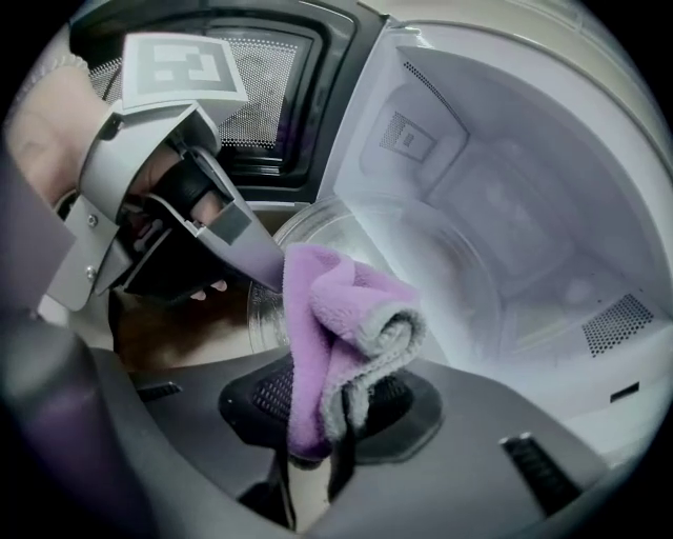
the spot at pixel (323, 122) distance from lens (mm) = 129
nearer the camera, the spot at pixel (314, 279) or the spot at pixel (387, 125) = spot at pixel (314, 279)
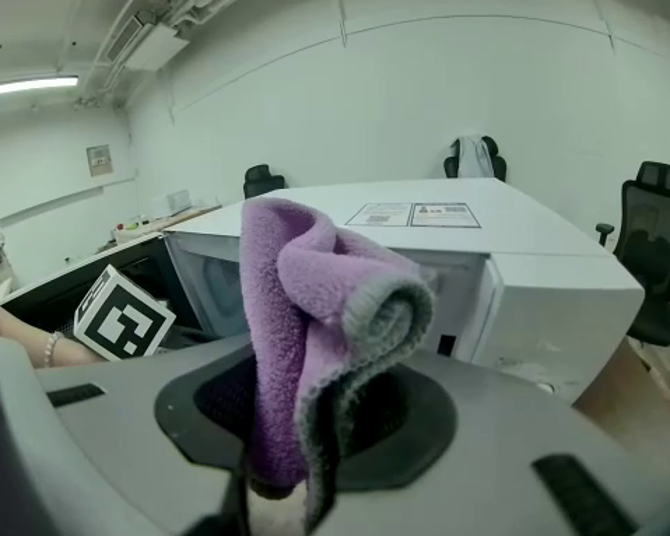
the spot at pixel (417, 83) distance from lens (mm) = 1226
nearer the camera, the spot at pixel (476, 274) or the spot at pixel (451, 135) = spot at pixel (476, 274)
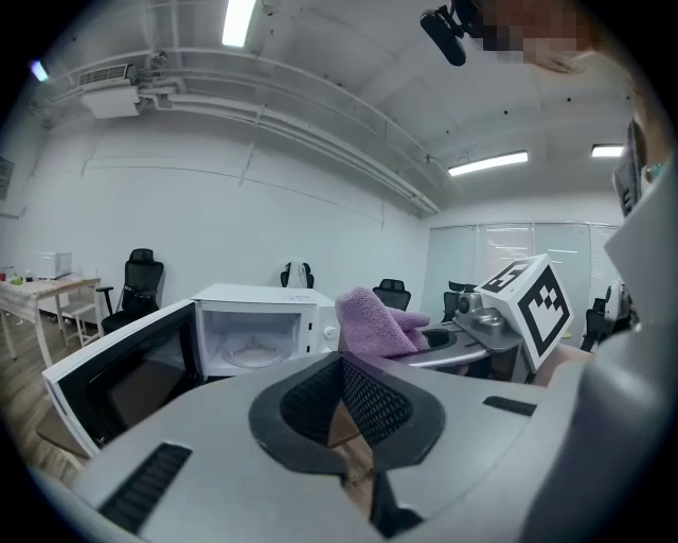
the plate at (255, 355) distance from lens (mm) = 474
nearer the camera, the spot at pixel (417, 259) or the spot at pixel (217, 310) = spot at pixel (217, 310)
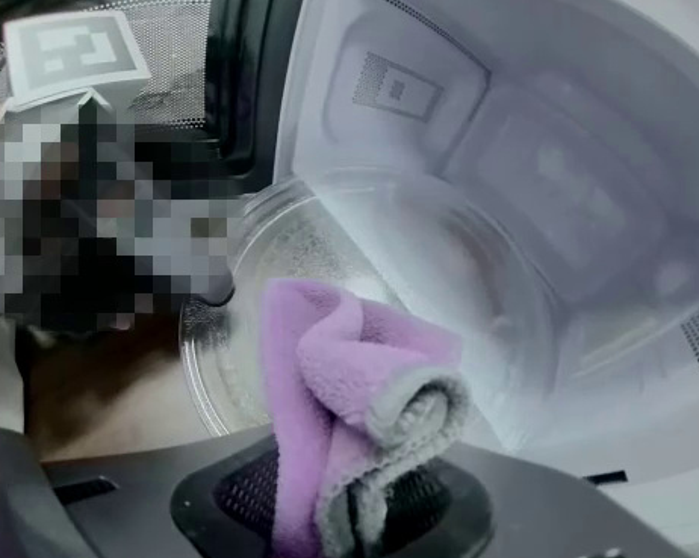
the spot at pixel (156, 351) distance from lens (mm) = 124
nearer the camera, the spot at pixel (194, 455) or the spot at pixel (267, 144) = spot at pixel (194, 455)
